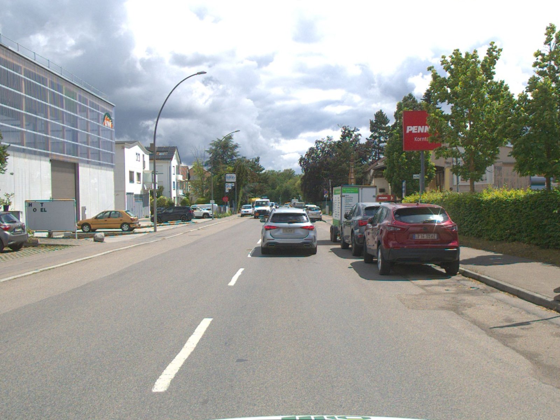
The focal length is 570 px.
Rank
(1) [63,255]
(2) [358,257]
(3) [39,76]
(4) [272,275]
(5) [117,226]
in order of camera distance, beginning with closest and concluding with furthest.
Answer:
1. (4) [272,275]
2. (2) [358,257]
3. (1) [63,255]
4. (5) [117,226]
5. (3) [39,76]

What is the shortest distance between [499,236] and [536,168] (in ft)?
13.1

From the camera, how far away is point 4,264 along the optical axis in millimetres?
17077

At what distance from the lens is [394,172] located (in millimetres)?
42236

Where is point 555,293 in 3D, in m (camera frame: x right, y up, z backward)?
(4.50, -1.31, -9.10)

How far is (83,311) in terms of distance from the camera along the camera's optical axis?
28.9 feet

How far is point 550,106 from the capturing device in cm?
1480

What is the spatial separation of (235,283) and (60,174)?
40743 mm

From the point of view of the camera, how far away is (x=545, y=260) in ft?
44.6

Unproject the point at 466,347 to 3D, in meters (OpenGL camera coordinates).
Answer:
(2.09, -1.47, -6.30)

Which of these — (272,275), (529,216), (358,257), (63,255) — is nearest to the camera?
(272,275)

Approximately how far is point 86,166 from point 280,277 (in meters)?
45.2

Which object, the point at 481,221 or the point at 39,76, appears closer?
the point at 481,221

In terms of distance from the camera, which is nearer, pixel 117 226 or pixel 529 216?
pixel 529 216

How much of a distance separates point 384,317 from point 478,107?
15.5m

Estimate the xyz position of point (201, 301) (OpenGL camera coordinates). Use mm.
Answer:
(-1308, -1450, -9478)

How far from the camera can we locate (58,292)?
1115 centimetres

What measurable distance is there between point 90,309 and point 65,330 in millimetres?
1599

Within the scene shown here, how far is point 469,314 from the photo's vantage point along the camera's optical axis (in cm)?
825

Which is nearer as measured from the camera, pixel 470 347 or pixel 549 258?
pixel 470 347

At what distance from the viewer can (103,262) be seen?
17494 mm

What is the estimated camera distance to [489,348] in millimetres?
6235

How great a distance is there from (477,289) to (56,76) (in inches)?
1736
